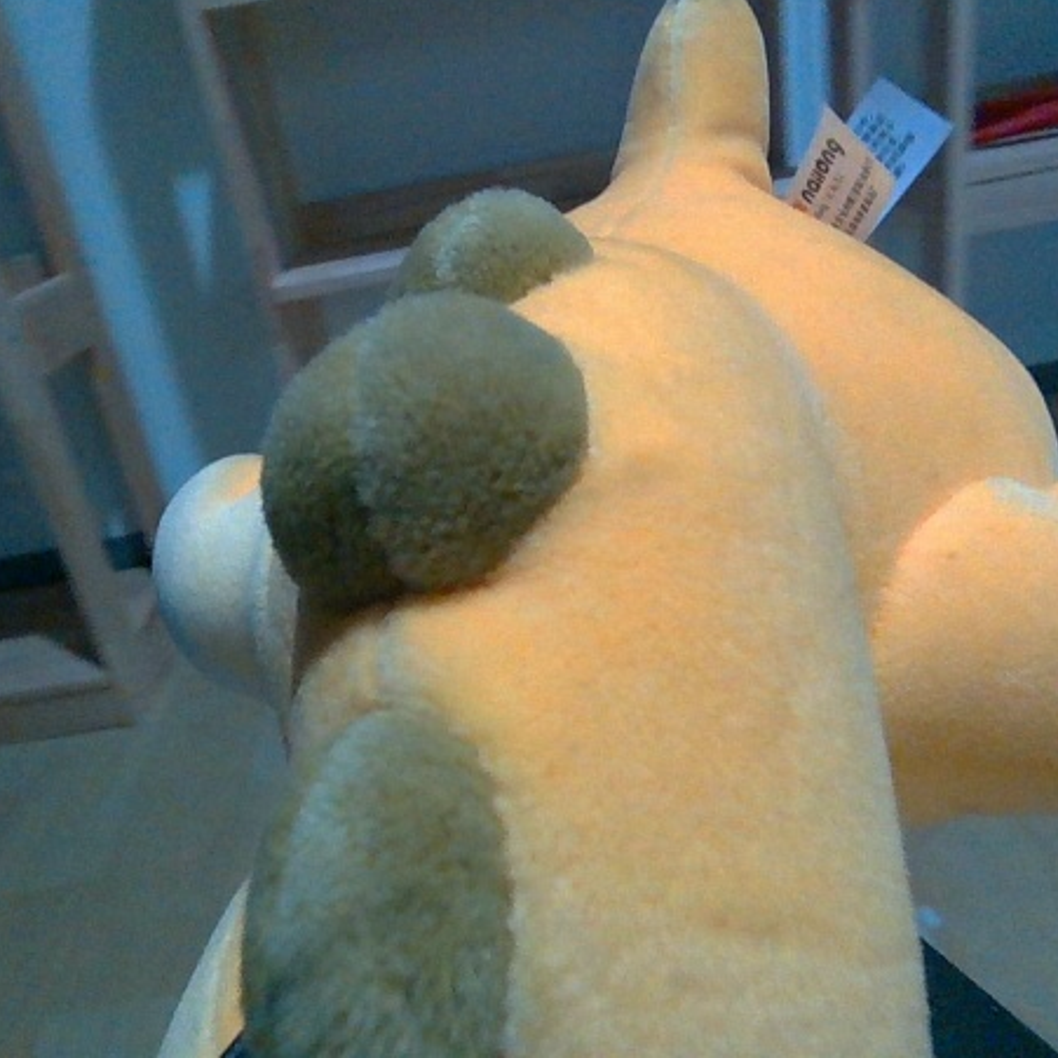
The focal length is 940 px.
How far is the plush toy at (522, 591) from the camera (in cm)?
7.1
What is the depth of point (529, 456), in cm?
6.4
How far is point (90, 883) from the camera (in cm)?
84.2
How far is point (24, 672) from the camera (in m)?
1.078
